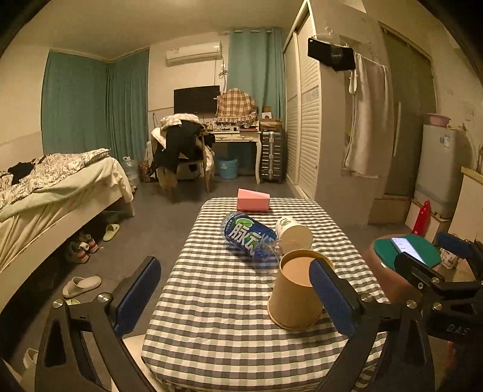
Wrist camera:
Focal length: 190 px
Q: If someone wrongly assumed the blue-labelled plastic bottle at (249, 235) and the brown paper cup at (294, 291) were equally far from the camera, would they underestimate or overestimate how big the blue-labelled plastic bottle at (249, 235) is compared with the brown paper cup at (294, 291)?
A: underestimate
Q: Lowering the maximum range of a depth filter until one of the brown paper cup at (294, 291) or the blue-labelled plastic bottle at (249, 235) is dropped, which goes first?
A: the blue-labelled plastic bottle
